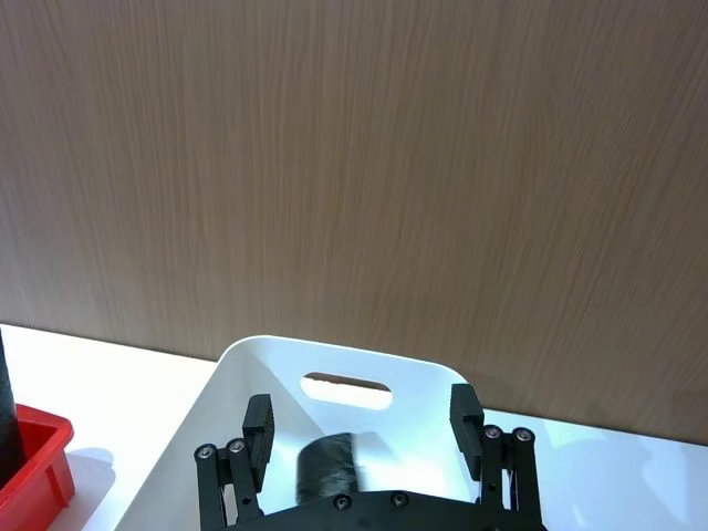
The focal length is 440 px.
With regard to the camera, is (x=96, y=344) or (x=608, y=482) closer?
(x=608, y=482)

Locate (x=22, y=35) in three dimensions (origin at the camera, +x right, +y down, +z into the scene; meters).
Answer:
(-0.270, -0.189, 0.355)

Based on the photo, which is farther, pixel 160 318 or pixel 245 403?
pixel 160 318

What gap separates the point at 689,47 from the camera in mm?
290

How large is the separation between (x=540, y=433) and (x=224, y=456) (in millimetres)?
397

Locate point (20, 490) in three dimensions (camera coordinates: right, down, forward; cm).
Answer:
(-21.0, 14.2, 27.4)

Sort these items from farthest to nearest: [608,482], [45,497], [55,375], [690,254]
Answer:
[55,375] > [608,482] > [690,254] > [45,497]

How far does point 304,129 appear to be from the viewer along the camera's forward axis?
0.36m

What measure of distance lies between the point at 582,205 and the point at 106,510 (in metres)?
0.45

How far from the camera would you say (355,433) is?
37.7cm

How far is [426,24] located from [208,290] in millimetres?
312

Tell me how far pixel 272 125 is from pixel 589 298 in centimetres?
31.0

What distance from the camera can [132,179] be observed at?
1.314 ft

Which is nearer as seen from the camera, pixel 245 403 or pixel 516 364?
pixel 245 403

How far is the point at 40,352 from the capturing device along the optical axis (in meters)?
0.48

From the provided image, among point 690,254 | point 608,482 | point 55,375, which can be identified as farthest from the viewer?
point 55,375

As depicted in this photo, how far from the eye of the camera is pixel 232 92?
0.35 metres

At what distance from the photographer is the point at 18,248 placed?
45.5 cm

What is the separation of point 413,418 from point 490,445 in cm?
23.3

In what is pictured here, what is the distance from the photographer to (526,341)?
0.41 metres

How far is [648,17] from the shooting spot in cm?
28.6

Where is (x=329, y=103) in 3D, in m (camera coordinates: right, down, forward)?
(-0.018, -0.129, 0.343)

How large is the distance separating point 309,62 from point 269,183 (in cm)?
10.5
